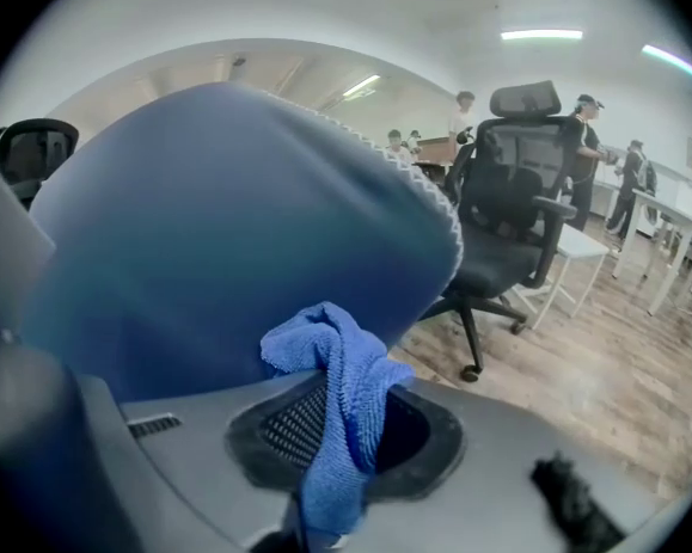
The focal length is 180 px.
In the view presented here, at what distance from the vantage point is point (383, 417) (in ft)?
0.245

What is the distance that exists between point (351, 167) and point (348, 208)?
3.3cm

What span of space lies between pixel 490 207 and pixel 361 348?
0.923 meters

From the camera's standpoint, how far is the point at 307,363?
0.337 ft

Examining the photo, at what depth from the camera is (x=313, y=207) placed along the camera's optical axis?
0.405ft

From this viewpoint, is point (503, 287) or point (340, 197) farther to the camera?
point (503, 287)

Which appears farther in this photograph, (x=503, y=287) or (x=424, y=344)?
(x=424, y=344)

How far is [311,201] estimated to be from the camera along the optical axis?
0.123 meters

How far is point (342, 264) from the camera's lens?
0.422 ft

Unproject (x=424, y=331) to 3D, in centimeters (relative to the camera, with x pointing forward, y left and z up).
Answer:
(82.5, -39.0, -27.3)

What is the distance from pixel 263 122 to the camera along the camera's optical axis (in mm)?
115

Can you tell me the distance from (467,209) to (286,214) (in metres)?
0.954

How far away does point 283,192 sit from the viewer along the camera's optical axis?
0.123m

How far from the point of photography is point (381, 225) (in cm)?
12.8

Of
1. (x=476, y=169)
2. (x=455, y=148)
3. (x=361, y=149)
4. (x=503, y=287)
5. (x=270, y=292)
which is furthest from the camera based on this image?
(x=455, y=148)

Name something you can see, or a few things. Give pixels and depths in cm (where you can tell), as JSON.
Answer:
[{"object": "cloth", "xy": [338, 385], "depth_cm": 8.6}, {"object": "black office chair", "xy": [518, 223]}]

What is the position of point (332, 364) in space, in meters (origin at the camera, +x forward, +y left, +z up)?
(0.093, 0.007, -0.049)

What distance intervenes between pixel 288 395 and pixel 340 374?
0.096ft
